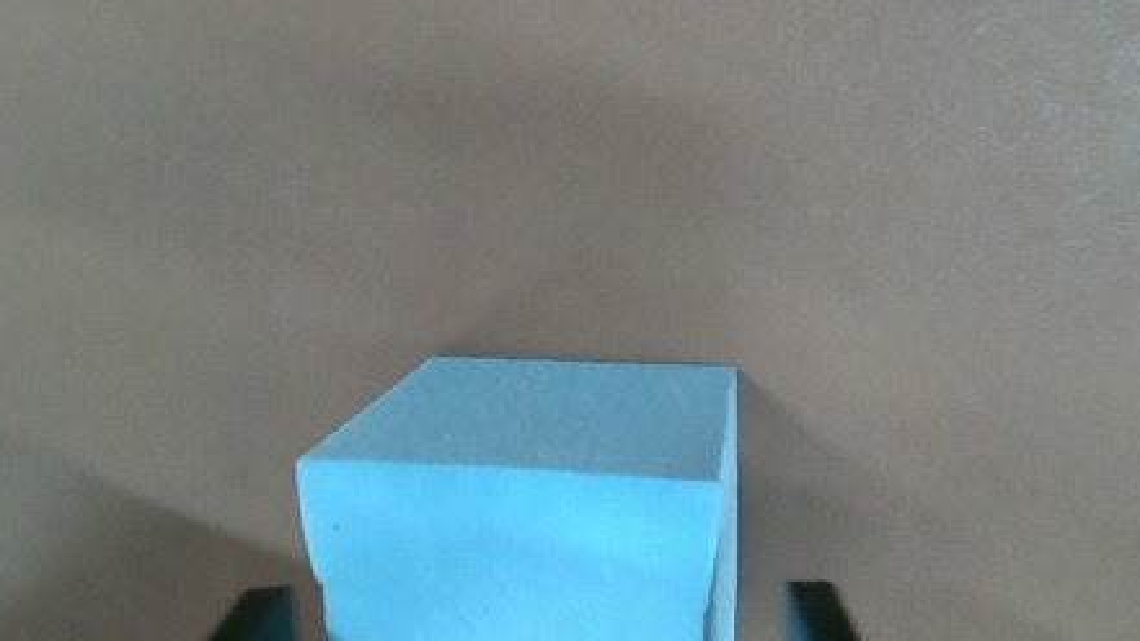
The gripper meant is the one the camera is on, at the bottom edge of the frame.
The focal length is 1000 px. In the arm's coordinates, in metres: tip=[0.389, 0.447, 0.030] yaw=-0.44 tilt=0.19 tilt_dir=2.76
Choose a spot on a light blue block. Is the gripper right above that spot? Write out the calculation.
Light blue block: pixel (523, 520)
Going straight down, the gripper lands at: (540, 616)
Offset right in the image ≈ 0.006 m
Offset up in the image ≈ 0.028 m
Image right, in the arm's axes = (cos(yaw), sin(yaw)) = (cos(-0.44), sin(-0.44)) = (0.905, -0.426)
Image up, in the arm's axes = (-sin(yaw), cos(yaw)) = (0.426, 0.905)
Move = offset right · image right + offset up · image up = 0.006 · (0.905, -0.426) + 0.028 · (0.426, 0.905) = (0.017, 0.023) m
Target = tip + move = (0.389, 0.447) + (0.017, 0.023) = (0.406, 0.470) m
Length of the move = √(0.017² + 0.023²) = 0.029 m
Lined up (within 0.02 m)? 0.029 ≥ 0.02, so no
